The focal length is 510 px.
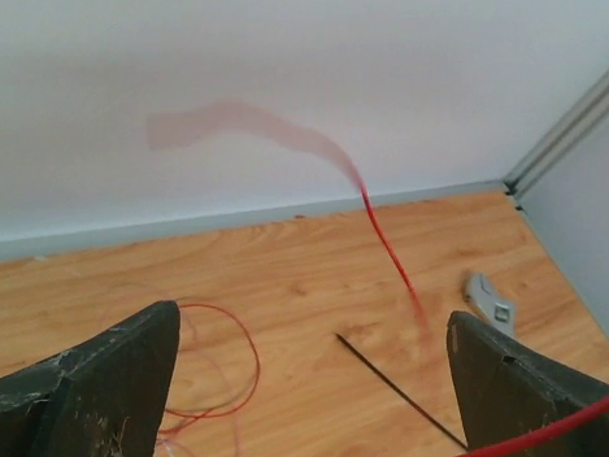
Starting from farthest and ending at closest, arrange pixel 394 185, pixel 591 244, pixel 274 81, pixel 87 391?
pixel 591 244 → pixel 394 185 → pixel 274 81 → pixel 87 391

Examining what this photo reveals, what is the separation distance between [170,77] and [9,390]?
0.338 metres

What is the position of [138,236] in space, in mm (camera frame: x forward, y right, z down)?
(495, -162, 9)

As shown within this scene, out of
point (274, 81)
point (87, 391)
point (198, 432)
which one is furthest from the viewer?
point (274, 81)

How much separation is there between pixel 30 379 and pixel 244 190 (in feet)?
1.496

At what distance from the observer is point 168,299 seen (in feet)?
1.525

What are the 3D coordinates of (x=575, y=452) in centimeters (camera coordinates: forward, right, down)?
(7.3, 4.1, 3.4)

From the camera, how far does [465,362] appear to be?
0.129 metres

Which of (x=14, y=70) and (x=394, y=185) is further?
(x=394, y=185)

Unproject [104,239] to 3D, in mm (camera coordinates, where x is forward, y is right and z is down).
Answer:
(481, -189, 11)

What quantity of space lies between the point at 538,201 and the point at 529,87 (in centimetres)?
24.5

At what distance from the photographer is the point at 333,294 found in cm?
53.4

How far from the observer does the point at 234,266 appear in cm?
51.1

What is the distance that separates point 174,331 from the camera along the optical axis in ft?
0.479

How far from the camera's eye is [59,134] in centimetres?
38.5

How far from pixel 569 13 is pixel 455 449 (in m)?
0.456

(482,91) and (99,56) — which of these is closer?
(99,56)

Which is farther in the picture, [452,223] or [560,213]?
[560,213]

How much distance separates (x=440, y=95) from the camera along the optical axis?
549 millimetres

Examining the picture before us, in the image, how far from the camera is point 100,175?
0.437 meters

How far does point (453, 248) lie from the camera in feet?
2.118

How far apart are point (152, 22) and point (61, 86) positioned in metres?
0.077

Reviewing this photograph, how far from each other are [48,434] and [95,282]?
1.311 ft
